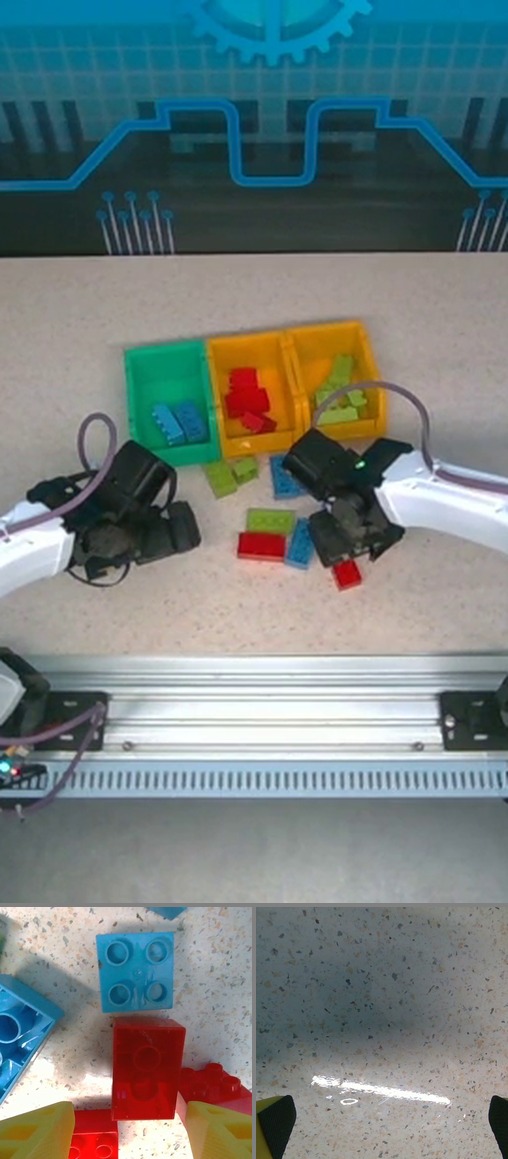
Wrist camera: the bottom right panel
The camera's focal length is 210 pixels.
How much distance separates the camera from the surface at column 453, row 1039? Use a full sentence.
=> The surface at column 453, row 1039 has a depth from the camera of 0.138 m.
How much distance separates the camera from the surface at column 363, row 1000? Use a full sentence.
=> The surface at column 363, row 1000 has a depth from the camera of 0.123 m.
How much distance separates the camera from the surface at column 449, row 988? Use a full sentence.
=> The surface at column 449, row 988 has a depth from the camera of 0.130 m.
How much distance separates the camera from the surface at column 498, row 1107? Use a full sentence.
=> The surface at column 498, row 1107 has a depth from the camera of 0.084 m.
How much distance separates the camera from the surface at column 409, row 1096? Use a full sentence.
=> The surface at column 409, row 1096 has a depth from the camera of 0.141 m.
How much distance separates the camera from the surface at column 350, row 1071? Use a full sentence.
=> The surface at column 350, row 1071 has a depth from the camera of 0.130 m.
